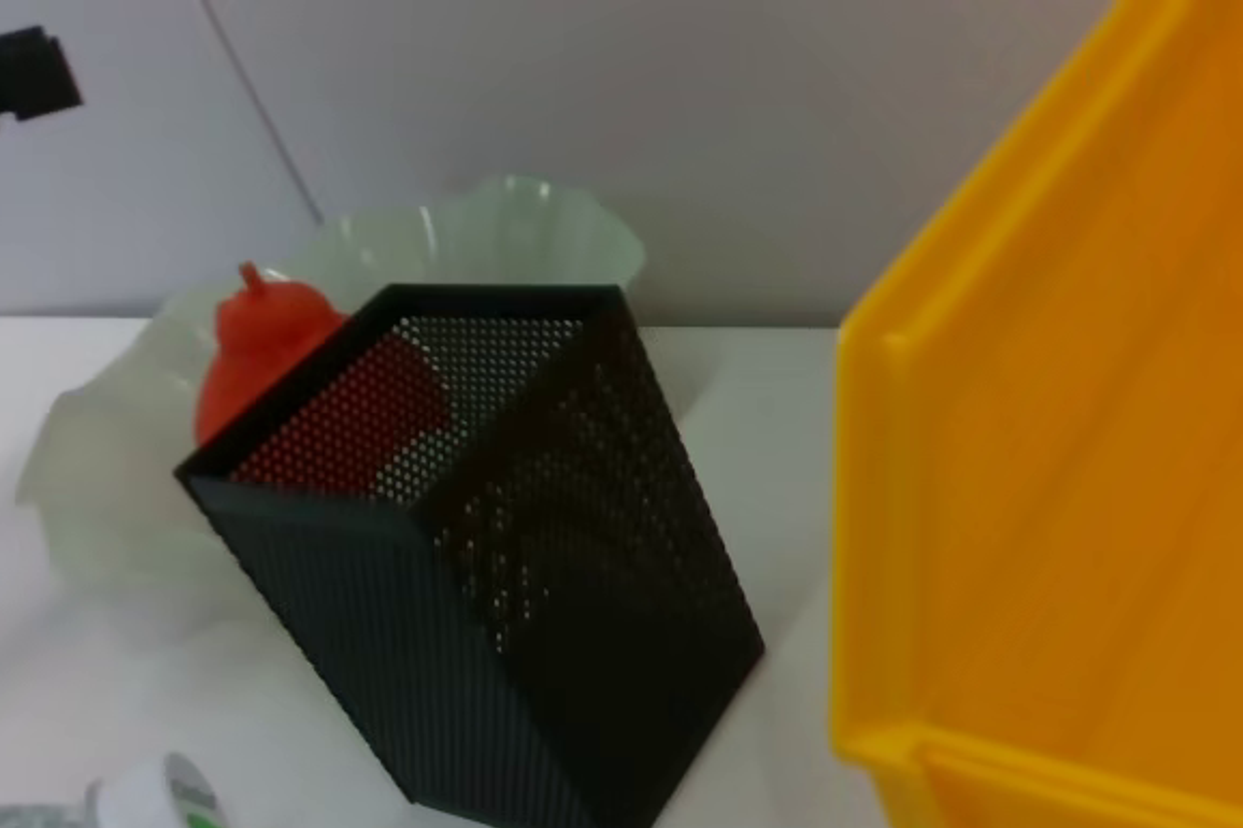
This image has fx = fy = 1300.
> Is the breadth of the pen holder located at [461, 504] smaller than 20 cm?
yes
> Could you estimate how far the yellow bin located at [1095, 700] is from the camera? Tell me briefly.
The distance from the camera to the yellow bin located at [1095, 700] is 27.6 cm.
